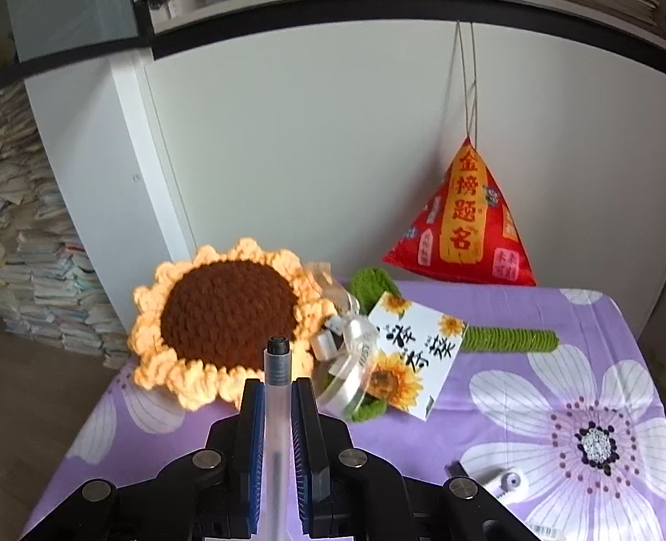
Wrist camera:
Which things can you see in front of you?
I can see a crocheted sunflower with a card and ribbon, a hanging pyramid-shaped bag, a floral cloth, stacks of papers, a small white object on the cloth and a slim translucent object in my gripper.

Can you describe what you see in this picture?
My gripper is holding a slim translucent object with a dark tip above a flower-patterned cloth, with a crocheted sunflower lying behind it and a pyramid-shaped bag hanging against a pale panel.

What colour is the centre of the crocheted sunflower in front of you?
The centre of the sunflower is brown.

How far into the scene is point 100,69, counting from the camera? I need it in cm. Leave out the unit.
42

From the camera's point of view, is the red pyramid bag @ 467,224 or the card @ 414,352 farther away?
red pyramid bag

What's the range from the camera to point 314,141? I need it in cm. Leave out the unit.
54

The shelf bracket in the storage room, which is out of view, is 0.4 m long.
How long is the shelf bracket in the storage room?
0.4 m

